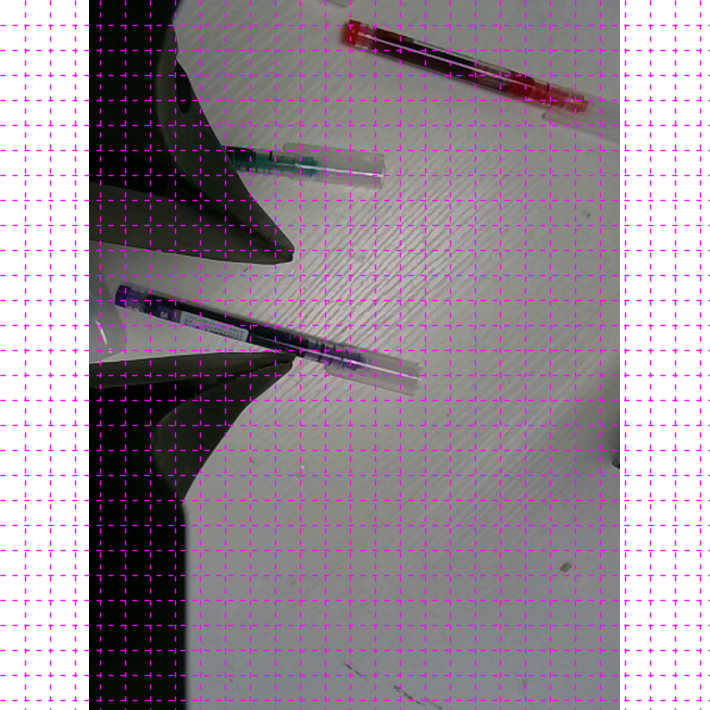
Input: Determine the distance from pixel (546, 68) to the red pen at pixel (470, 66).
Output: Around 40 millimetres.
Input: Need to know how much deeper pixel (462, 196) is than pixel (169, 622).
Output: Around 212 millimetres.
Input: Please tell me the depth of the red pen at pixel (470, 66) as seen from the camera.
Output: Around 227 millimetres.
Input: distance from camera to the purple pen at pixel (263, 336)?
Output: Around 240 millimetres.
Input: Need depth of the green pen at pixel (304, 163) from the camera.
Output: Around 227 millimetres.
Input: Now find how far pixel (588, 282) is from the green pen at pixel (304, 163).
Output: Around 149 millimetres.
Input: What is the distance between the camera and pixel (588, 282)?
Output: Around 266 millimetres.
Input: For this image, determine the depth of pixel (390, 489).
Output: Around 274 millimetres.
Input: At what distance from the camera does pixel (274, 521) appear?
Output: Around 267 millimetres.
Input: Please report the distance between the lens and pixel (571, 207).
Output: Around 257 millimetres.
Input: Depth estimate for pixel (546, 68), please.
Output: Around 240 millimetres.
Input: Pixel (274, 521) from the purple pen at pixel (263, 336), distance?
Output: Around 94 millimetres.
